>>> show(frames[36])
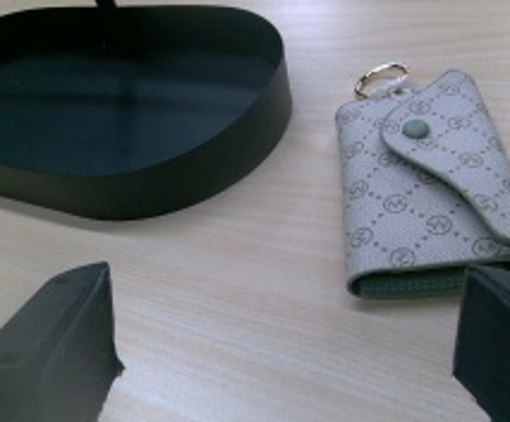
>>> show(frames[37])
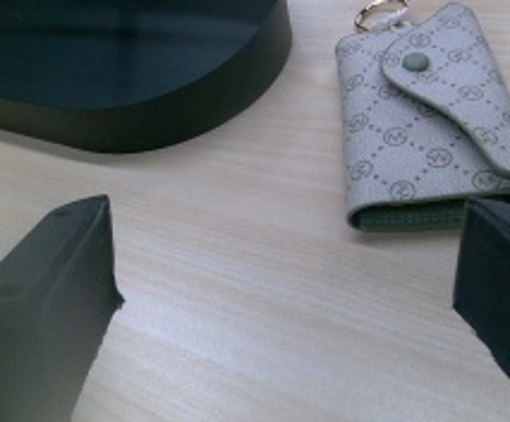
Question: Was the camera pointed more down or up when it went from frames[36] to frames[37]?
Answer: Down

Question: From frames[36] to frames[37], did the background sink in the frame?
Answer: No

